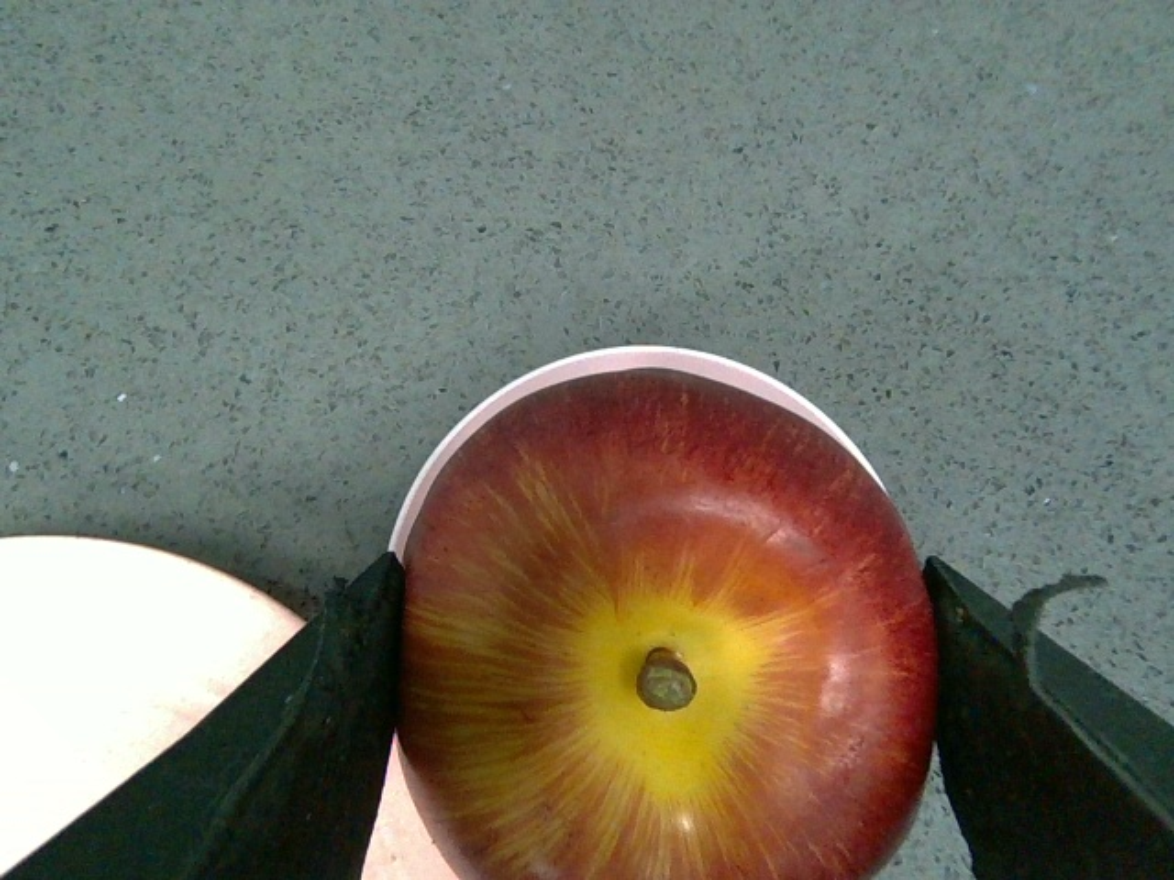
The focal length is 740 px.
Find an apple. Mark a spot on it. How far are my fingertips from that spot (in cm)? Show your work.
Where the fingertips would meet: at (660, 584), depth ≈ 10.2 cm
Apple: at (670, 655), depth ≈ 8.4 cm
Forward = object depth - fingertip depth = 8.4 - 10.2 = -1.8 cm
Right of the fingertips ≈ -0.1 cm
Down from the fingertips ≈ 0.5 cm
Straight-line distance = √(forward² + right² + down²) = √((-1.8)² + (-0.1)² + 0.5²) = 1.9 cm
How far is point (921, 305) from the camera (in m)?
0.240
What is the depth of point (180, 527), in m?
0.207
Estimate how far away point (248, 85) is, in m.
0.260
